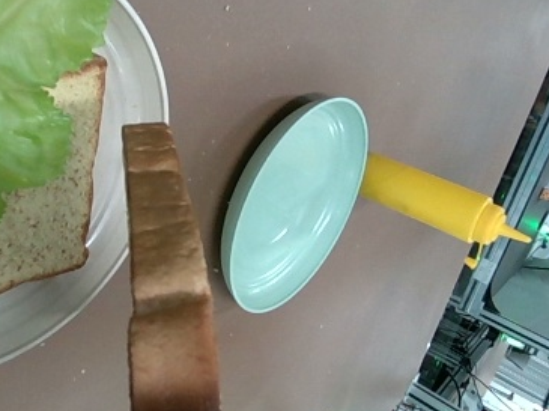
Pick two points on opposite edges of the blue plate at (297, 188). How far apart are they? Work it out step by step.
Real size ≈ 19.6 cm
Edges: (240, 305), (343, 99)
Apparent size = √((343 - 240)² + (305 - 99)²) = 230 px
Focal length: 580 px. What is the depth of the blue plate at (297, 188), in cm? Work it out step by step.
Depth = focal length · real size / apparent size = 580 · 19.6 / 230 = 49.4 cm
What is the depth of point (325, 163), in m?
0.55
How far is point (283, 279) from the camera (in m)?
0.56
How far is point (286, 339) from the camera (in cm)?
68.2
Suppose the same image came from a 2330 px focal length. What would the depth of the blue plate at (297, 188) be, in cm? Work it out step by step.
Depth = focal length · real size / apparent size = 2330 · 19.6 / 230 = 198.6 cm
